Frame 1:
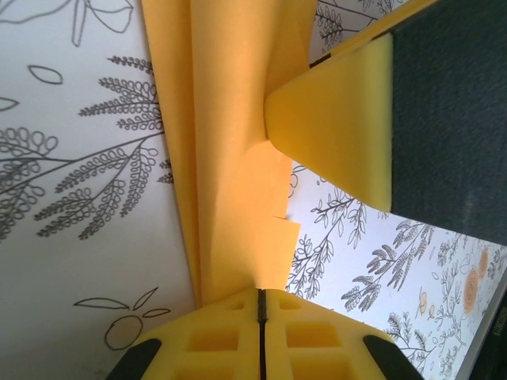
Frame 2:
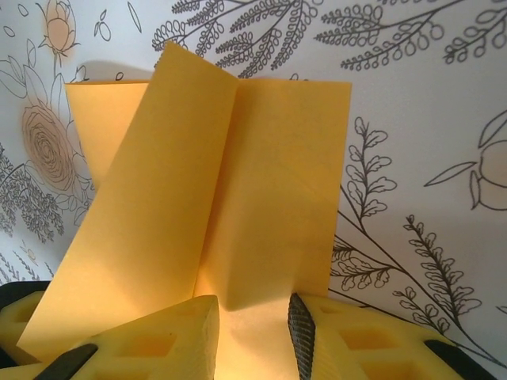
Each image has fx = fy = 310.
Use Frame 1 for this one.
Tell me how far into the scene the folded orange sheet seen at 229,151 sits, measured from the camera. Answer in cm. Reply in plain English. 8.0 centimeters or so.
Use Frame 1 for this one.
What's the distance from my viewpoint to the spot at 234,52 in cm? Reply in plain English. It's roughly 7.6 centimeters from the lens.
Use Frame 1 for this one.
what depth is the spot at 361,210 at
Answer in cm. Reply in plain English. Approximately 13.8 centimeters.
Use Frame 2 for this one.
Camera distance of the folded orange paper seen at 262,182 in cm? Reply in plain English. Around 8.0 centimeters.
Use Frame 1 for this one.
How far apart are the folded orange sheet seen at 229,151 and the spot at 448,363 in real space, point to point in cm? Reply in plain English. Close to 26.2 centimeters.
